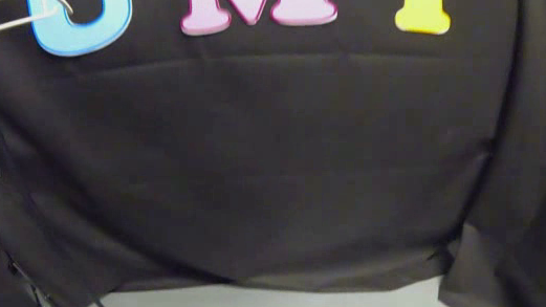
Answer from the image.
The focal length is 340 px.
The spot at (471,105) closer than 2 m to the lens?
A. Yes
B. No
A
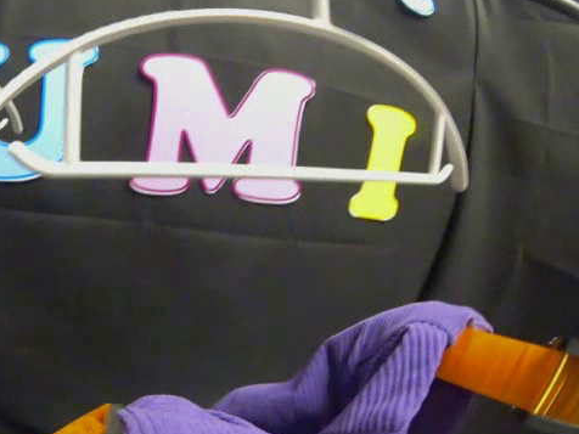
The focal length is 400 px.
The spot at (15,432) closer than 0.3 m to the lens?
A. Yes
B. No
B
